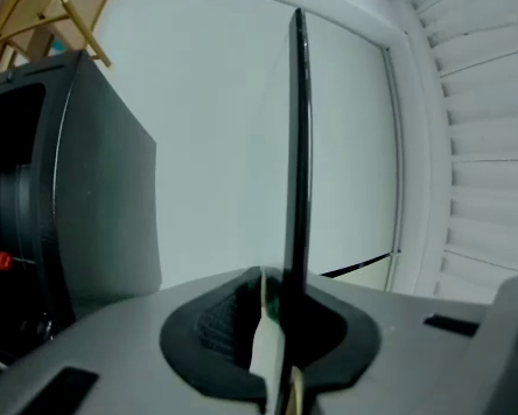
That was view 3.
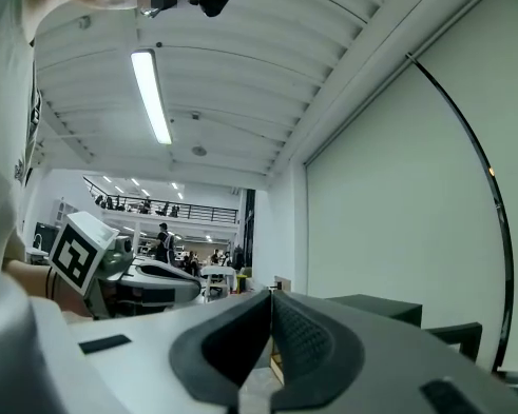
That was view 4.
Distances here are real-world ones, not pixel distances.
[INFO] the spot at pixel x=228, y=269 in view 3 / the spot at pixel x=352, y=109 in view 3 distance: 1221 millimeters
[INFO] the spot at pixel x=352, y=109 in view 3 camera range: 951 millimeters
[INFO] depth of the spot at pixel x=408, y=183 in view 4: 798 millimeters
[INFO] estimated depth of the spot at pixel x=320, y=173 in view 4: 1892 millimeters
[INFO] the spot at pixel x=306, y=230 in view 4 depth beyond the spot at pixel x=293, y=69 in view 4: 678 millimeters
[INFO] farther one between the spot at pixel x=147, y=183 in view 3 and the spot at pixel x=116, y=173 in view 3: the spot at pixel x=147, y=183 in view 3
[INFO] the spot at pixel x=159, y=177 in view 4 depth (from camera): 3046 millimeters
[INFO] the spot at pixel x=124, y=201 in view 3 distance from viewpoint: 262 millimeters
